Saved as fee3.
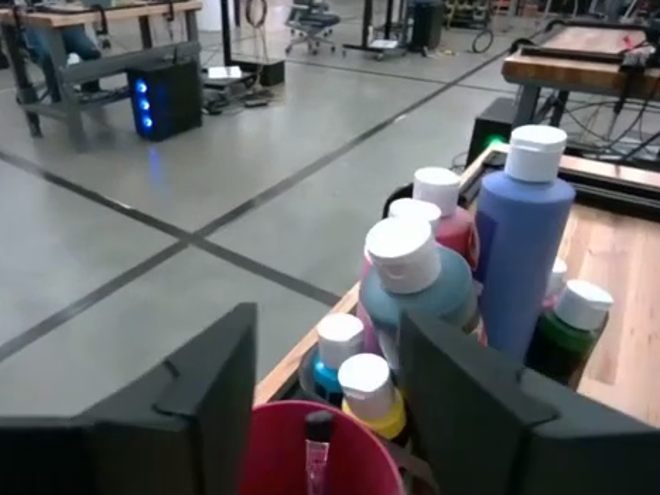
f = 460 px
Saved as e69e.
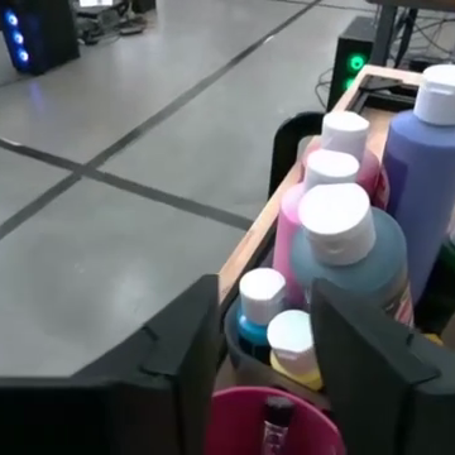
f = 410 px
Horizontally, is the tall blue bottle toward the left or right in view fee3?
right
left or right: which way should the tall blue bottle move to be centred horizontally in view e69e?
left
